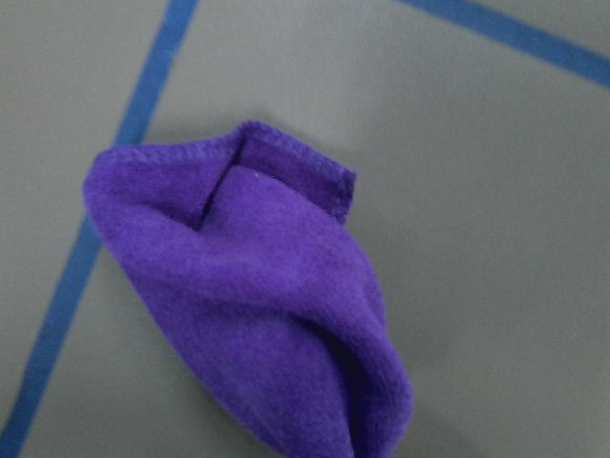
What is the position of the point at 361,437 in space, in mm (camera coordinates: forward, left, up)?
(147, -17, -62)

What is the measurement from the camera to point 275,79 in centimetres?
17.8

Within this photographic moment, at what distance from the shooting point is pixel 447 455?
180 mm

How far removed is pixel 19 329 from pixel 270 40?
0.462 ft

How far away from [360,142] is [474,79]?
48 mm

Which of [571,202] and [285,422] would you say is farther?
[571,202]

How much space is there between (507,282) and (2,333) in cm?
18.6

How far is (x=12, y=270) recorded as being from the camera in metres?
0.177

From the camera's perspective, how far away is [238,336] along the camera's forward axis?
0.144 m

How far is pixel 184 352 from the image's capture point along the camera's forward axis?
0.513 feet

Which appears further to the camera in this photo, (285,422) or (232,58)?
(232,58)

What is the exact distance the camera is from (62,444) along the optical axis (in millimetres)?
178

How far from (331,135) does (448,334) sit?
84 mm

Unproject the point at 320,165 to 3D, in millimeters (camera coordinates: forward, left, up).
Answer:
(168, -5, 22)

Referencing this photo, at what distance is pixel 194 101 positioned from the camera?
0.178 meters

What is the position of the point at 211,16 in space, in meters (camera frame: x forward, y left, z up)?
(0.178, 0.034, 0.078)

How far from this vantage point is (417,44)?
0.179 m

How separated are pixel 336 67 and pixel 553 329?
125 mm

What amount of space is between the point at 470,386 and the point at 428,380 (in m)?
0.016

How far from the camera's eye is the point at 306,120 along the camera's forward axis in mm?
178

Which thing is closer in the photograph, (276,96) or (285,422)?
(285,422)
